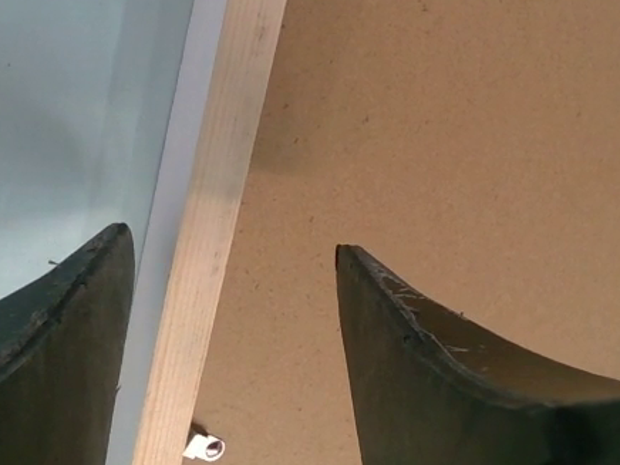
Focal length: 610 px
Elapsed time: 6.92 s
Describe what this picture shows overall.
A close-up from above shows two dark gripper fingers over a brown board-like surface with a pale wooden strip along its edge, a pale blue-grey area to the left and a small shiny metal piece near the bottom.
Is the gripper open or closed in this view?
It is open.
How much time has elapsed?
6.92 s
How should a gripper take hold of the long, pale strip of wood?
Close the jaws gently across its narrow width, keeping them square to its long edges.
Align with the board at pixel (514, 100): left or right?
Right
